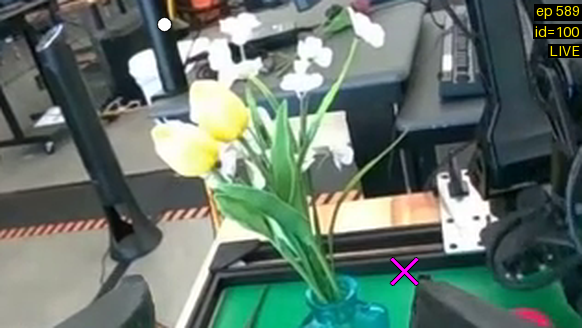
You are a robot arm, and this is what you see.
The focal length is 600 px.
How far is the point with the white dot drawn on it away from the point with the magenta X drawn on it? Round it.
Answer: around 61 cm
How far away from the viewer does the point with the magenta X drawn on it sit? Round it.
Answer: around 70 cm
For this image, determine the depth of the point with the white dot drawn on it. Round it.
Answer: around 104 cm
